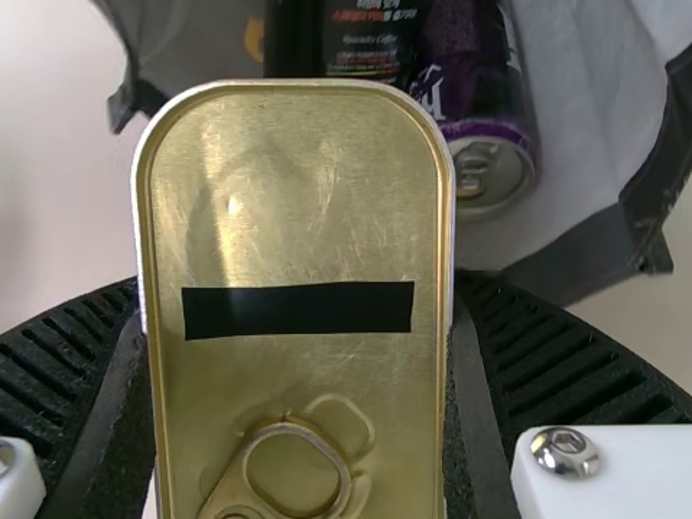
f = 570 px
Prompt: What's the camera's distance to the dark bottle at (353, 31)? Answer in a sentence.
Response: The distance from the camera to the dark bottle at (353, 31) is 22.5 cm.

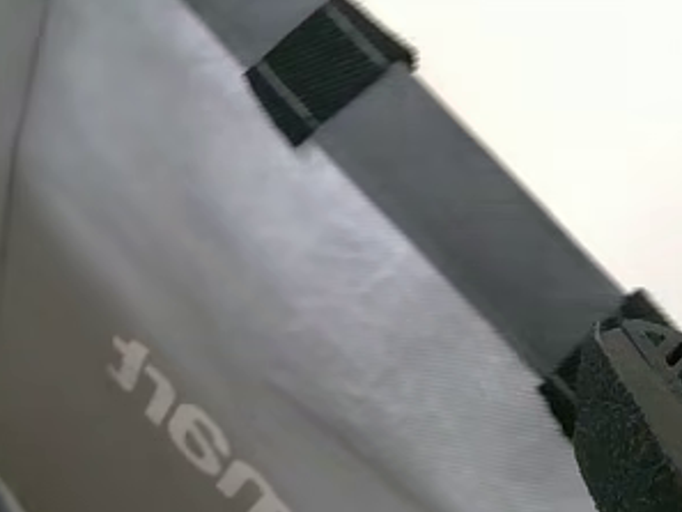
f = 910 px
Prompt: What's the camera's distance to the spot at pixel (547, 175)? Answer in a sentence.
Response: The distance from the camera to the spot at pixel (547, 175) is 65.8 cm.

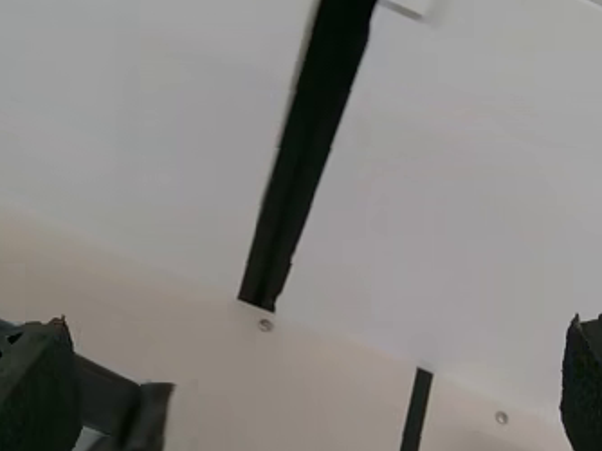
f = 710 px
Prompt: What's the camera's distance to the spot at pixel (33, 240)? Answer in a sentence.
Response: The distance from the camera to the spot at pixel (33, 240) is 71.5 cm.

